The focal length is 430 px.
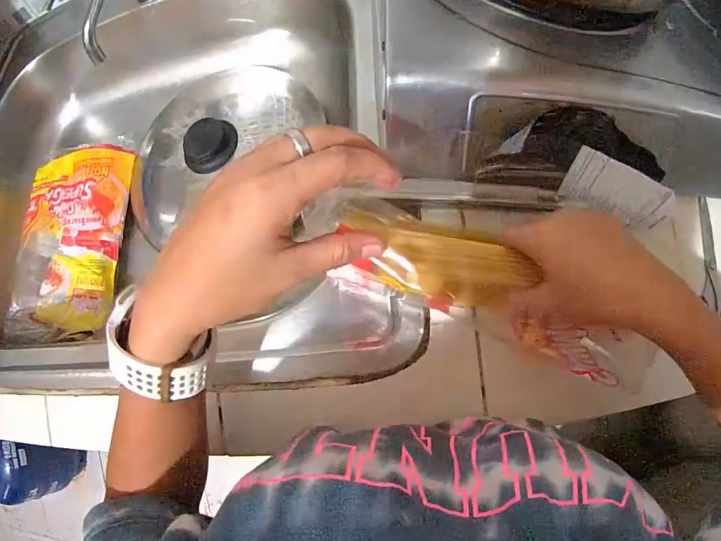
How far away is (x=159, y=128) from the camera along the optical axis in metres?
0.517

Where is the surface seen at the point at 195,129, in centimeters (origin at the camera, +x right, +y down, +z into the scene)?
(-19.2, -15.9, 43.9)

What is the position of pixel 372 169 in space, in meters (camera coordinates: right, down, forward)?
(0.005, -0.046, 0.189)

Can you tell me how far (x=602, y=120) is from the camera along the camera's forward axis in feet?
0.863

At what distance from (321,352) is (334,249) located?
13.3cm

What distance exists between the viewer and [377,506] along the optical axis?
15.9 cm

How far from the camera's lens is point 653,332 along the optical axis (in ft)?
0.641

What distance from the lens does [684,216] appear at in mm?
312

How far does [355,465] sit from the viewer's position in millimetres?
182

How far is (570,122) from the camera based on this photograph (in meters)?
0.266

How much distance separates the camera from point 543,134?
0.273 m

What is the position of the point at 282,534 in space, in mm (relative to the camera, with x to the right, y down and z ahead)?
(-37, 105, 148)

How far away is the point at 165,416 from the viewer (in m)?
0.207
